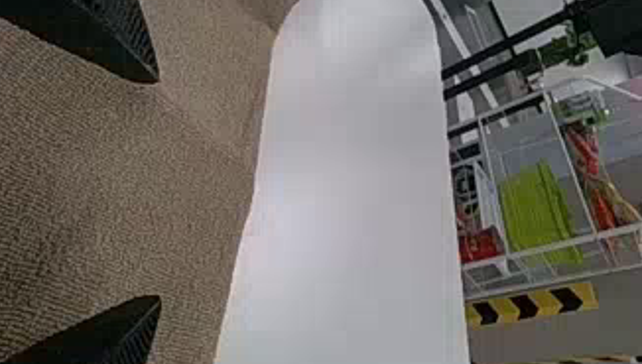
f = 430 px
The distance from the camera to point [505, 213] is 161.3 cm.
The scene depth at point [540, 48] is 972.4 cm.
Of point [247, 300] and point [209, 363], the shallower in depth is point [209, 363].
A straight line from point [4, 201] to point [327, 166] would be 24.6 cm long.
As far as I can tell, point [4, 201] is 16.6 cm from the camera.
The camera is separated from point [593, 343] by 220.6 cm.
The distance separating point [593, 343] and point [247, 300] is roughly 257.8 cm.
Measured point to point, point [209, 363] and point [540, 48] are 1125.6 cm apart.
